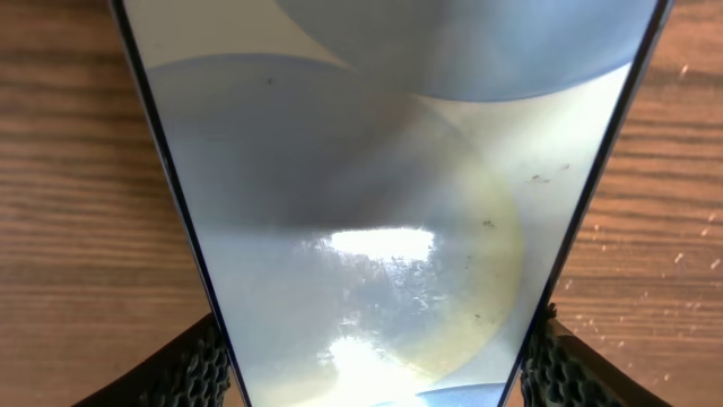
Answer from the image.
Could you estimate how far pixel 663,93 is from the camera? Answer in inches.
3.0 in.

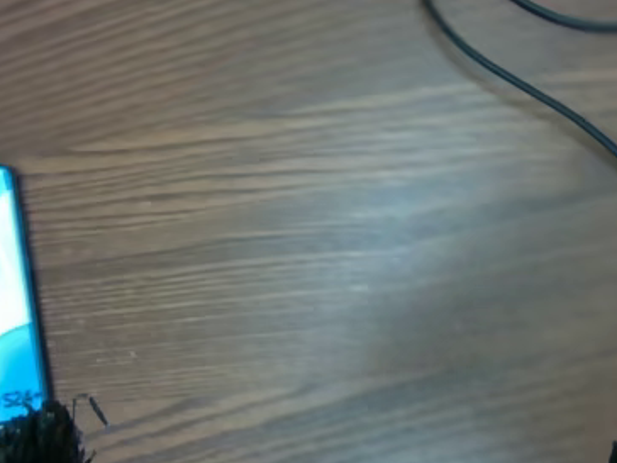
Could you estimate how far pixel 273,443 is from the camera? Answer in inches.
12.8 in.

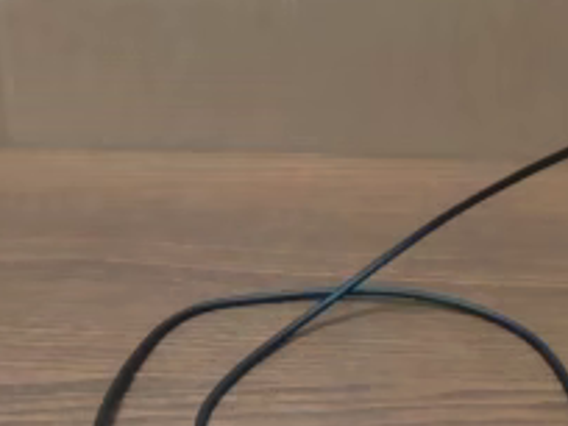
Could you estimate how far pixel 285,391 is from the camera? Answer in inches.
16.0 in.

